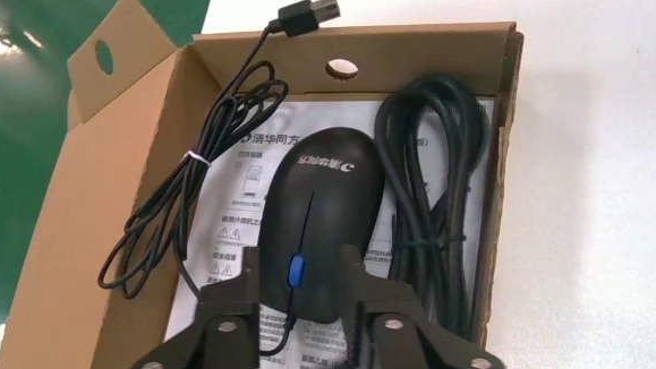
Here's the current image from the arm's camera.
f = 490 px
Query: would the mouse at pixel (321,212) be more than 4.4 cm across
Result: yes
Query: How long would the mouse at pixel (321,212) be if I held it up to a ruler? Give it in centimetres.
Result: 10.8 cm
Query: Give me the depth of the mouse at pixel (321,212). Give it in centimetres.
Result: 25.7 cm
